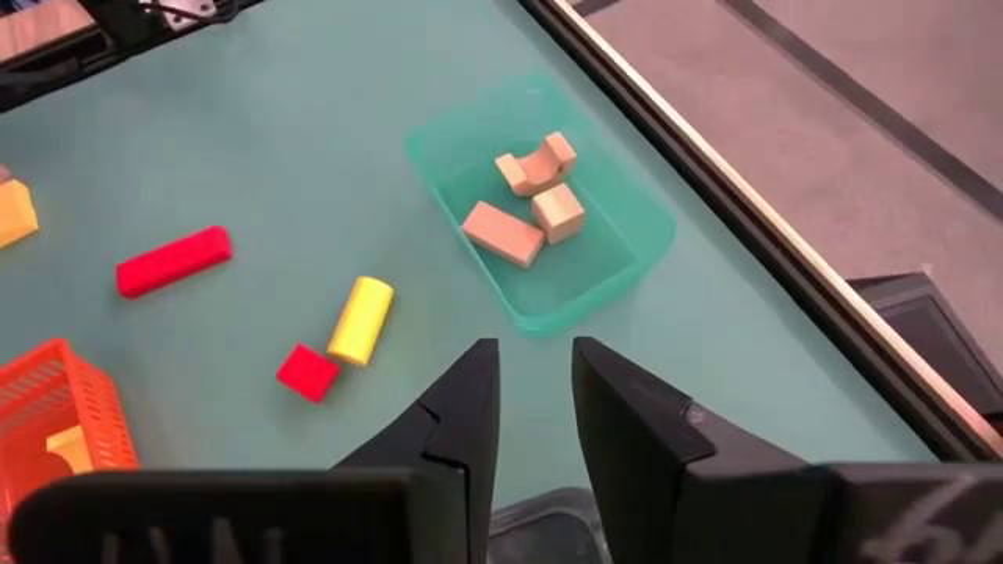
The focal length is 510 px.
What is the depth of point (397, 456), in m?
0.060
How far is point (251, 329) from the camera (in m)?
0.405
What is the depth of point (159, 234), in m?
0.451
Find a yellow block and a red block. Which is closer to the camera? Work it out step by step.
Yellow block: at (361, 323), depth ≈ 37.0 cm
Red block: at (151, 271), depth ≈ 41.9 cm
Compare the depths: 37.0 < 41.9
Closer to the camera: yellow block
